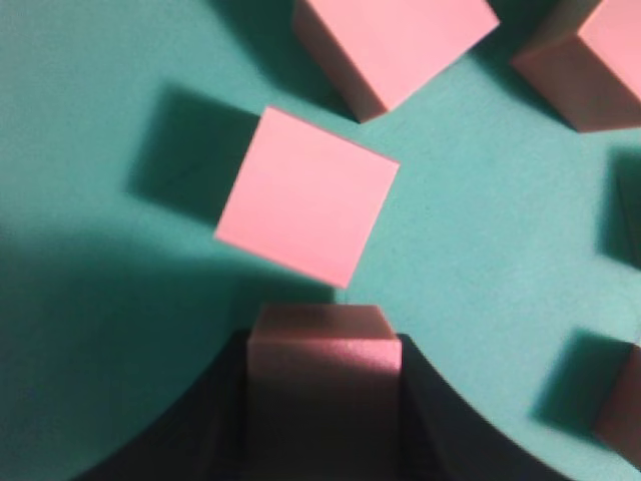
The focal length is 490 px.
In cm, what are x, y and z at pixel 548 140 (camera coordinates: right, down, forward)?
(6.3, -2.3, 13.9)

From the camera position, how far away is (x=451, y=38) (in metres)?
0.104

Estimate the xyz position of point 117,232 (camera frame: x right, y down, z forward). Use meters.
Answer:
(-0.053, 0.003, 0.127)

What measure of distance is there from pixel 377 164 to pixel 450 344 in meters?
0.065

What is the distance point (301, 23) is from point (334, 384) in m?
0.080

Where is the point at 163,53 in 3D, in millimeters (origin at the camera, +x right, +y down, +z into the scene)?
(-40, -42, 124)

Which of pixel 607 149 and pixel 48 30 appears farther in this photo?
pixel 607 149

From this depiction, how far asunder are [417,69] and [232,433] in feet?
0.261

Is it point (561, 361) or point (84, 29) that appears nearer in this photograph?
point (84, 29)

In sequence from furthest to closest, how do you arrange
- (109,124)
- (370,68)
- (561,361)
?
(561,361) > (109,124) > (370,68)

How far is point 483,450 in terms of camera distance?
0.236ft

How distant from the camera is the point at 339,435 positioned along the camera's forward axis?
98 millimetres

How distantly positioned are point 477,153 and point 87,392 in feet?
0.403

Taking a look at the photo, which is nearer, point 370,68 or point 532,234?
point 370,68

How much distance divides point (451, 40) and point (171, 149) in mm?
72

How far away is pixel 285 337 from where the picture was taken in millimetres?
99

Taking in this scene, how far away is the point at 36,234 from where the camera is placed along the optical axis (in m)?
0.125

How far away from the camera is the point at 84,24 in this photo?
12.1 cm

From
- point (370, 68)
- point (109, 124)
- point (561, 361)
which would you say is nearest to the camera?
point (370, 68)

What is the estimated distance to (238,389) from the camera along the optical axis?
9.2 centimetres

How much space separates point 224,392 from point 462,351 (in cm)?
7.9

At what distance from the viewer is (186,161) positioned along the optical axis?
0.417ft

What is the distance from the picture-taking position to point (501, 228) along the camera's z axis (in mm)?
139
